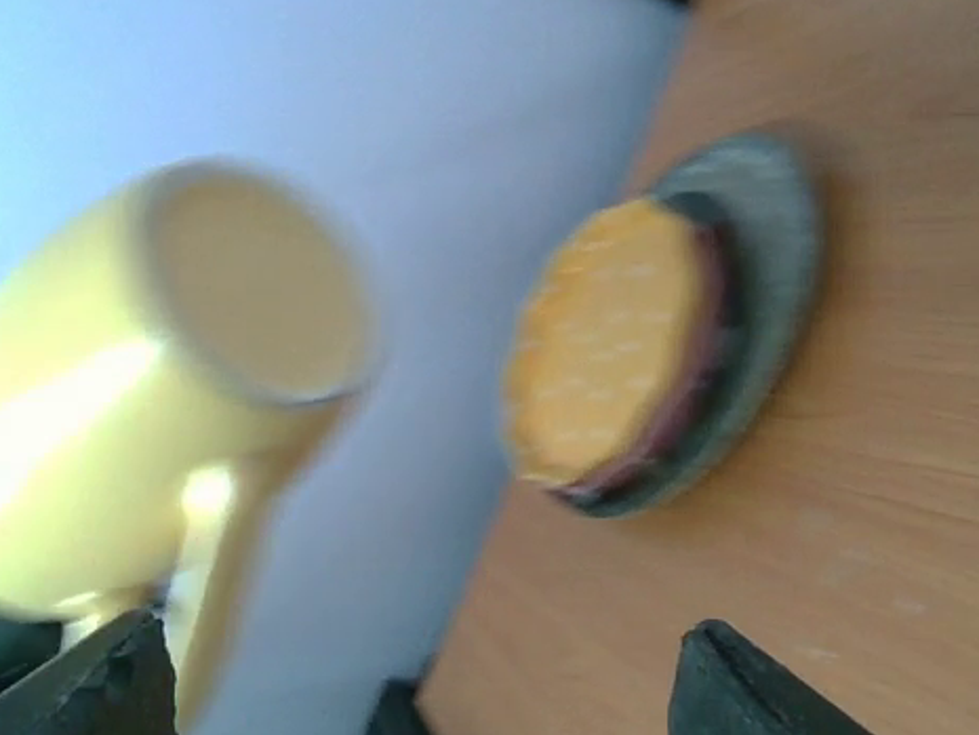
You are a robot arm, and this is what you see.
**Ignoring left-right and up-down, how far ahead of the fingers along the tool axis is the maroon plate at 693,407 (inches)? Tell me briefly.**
12.9in forward.

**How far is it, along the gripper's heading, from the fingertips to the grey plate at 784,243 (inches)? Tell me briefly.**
Around 15.1in forward.

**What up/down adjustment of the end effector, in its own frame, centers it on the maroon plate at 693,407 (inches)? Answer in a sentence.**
Go 6.3in down.

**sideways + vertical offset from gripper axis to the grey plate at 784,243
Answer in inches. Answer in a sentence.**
Shift 8.1in right and 3.3in down.

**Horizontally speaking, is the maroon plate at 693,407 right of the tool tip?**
Yes

